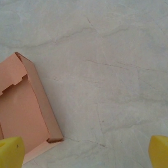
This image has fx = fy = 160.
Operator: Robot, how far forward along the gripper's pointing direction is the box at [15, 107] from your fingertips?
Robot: 166 mm
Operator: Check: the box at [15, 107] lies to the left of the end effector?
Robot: yes
